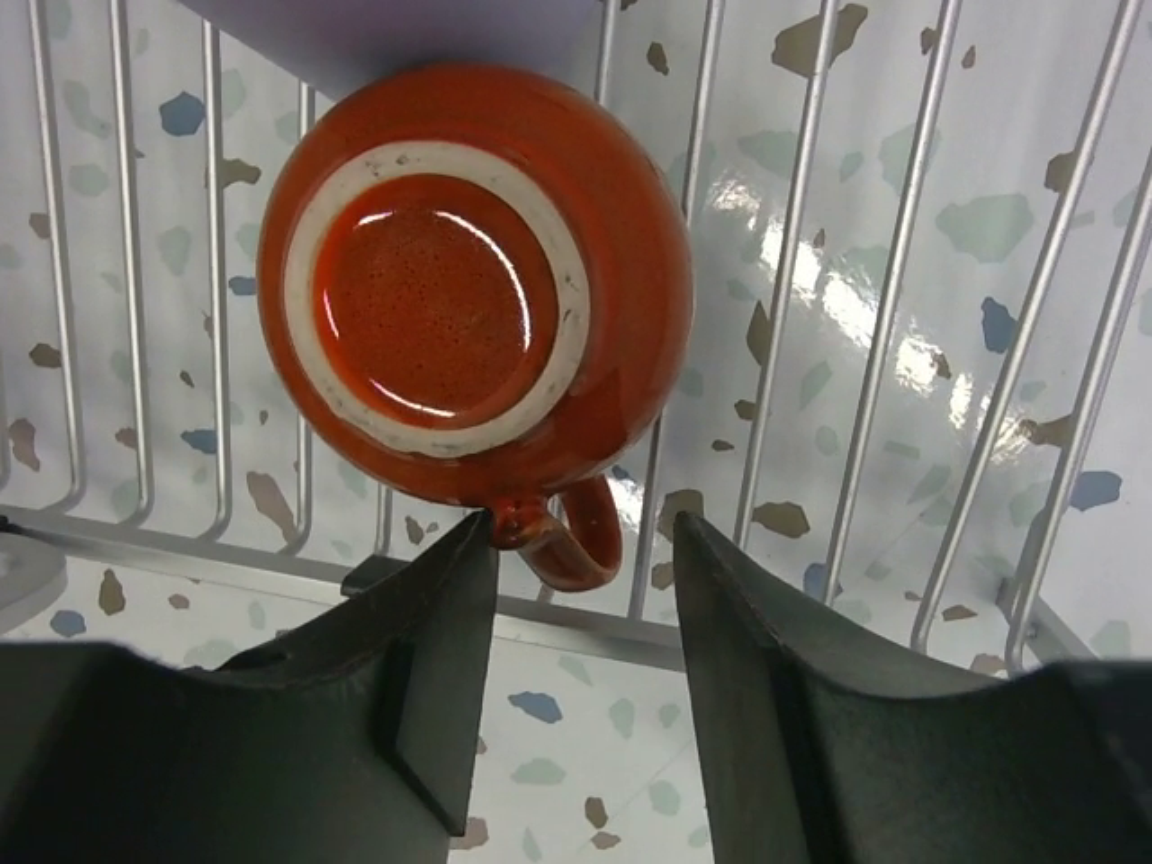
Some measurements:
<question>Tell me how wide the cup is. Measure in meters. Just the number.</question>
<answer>0.075</answer>
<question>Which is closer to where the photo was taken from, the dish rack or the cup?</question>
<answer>cup</answer>
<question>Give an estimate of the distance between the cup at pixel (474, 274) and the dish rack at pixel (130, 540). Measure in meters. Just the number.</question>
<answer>0.131</answer>
